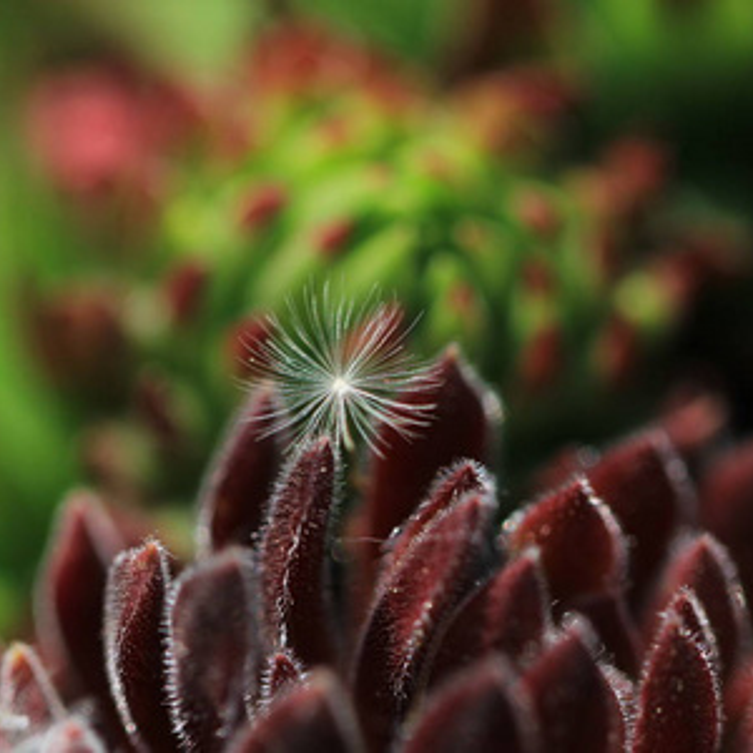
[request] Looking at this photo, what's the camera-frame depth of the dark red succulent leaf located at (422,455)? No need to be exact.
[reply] 0.17 m.
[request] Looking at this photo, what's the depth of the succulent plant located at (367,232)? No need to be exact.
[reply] 0.20 m.
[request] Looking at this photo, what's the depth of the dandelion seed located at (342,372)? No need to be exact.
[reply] 0.18 m.
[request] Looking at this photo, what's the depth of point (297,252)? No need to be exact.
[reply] 0.20 m.
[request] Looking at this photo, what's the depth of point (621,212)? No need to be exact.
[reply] 0.22 m.
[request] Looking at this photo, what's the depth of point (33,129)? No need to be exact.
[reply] 0.26 m.
